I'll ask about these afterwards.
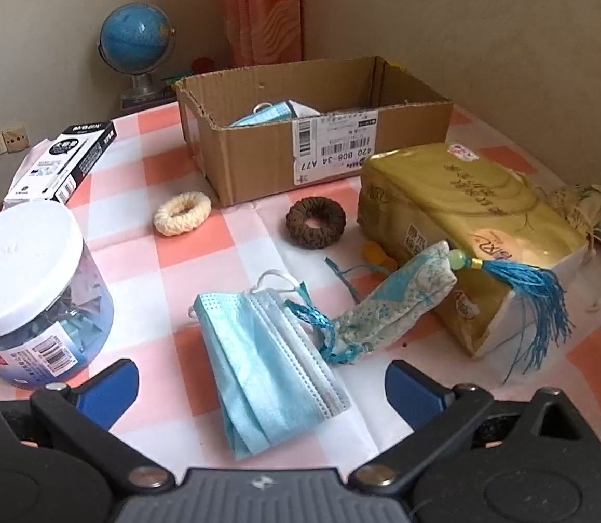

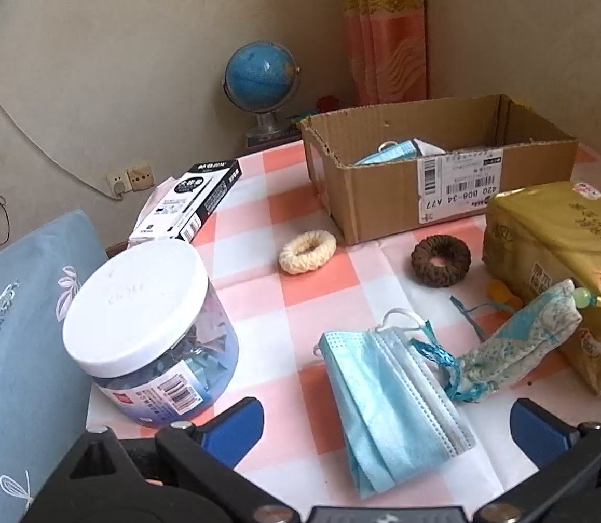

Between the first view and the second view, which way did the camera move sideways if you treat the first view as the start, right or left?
left
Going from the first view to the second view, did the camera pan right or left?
left
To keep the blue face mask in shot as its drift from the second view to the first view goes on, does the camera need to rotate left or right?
left
